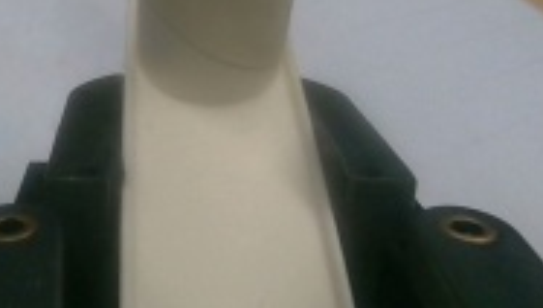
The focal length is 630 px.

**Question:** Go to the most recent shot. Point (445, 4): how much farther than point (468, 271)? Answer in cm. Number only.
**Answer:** 34.3

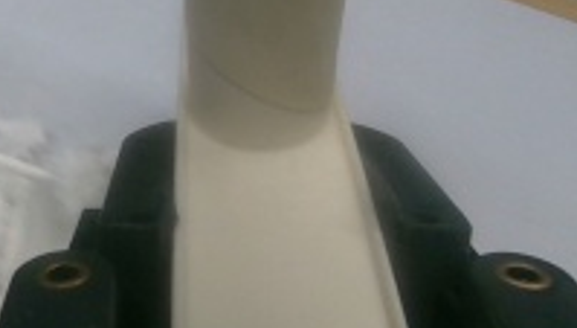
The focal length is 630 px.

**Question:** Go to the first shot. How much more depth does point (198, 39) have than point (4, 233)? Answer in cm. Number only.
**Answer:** 2.4

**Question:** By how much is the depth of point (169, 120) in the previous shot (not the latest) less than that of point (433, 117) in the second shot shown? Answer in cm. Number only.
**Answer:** 17.2

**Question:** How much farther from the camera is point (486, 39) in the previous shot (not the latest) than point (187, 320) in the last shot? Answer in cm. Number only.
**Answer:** 32.2

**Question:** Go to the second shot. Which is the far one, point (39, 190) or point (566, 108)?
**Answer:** point (566, 108)

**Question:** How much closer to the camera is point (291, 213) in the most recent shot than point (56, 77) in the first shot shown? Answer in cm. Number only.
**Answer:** 18.0

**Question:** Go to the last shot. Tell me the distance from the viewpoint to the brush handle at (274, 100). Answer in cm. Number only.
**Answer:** 9.6

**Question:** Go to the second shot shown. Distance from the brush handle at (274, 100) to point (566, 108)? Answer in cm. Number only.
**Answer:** 23.4

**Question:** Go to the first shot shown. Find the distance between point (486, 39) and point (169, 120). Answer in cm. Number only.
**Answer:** 34.2

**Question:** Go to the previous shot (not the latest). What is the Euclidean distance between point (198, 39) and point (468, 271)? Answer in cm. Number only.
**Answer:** 4.8

